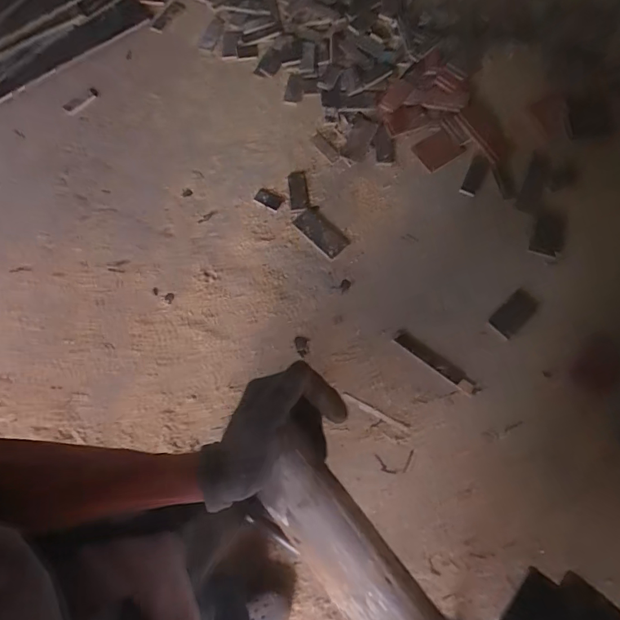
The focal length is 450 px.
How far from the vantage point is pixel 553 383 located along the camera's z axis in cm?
143.3

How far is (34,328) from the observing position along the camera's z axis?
1589mm

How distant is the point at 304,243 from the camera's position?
5.365 feet

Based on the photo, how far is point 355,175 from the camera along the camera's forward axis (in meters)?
1.712

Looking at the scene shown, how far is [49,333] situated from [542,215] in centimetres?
184.9

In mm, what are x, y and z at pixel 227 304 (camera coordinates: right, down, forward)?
(-289, -22, 1567)

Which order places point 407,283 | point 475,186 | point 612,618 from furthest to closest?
point 475,186, point 407,283, point 612,618

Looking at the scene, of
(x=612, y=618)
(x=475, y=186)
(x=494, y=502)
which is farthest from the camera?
(x=475, y=186)

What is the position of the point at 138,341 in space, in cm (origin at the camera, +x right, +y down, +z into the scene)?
(-59.3, 10.9, 154.0)

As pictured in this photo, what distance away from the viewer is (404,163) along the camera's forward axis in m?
1.765

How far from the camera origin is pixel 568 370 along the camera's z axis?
1448 mm

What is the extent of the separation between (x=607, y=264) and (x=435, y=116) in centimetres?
85.2

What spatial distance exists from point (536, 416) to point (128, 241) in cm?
153.4

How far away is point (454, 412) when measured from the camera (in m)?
1.431

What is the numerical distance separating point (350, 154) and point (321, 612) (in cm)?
154.2

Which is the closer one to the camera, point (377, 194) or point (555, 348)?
point (555, 348)

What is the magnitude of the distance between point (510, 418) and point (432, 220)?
75.6cm

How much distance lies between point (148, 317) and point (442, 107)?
140.4 cm

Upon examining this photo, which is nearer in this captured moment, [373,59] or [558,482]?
[558,482]

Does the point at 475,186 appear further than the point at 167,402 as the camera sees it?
Yes

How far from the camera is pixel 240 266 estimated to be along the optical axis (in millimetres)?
1625

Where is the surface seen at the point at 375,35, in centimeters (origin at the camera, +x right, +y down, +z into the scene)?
(27.5, -116.3, 188.4)

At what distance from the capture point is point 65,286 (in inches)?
64.00
